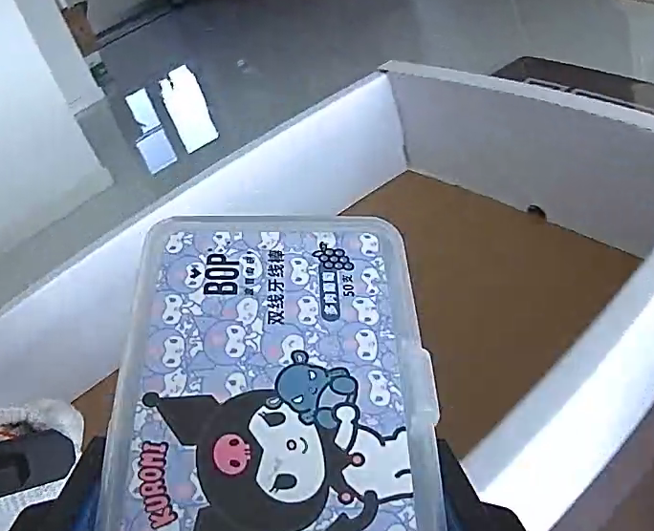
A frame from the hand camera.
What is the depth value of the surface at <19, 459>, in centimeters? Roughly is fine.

17 centimeters

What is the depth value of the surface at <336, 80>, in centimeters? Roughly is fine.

238 centimeters

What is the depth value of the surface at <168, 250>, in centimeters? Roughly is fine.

13 centimeters

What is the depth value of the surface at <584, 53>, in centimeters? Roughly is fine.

196 centimeters

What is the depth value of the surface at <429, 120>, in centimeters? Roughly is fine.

47 centimeters

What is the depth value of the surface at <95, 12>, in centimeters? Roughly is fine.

464 centimeters

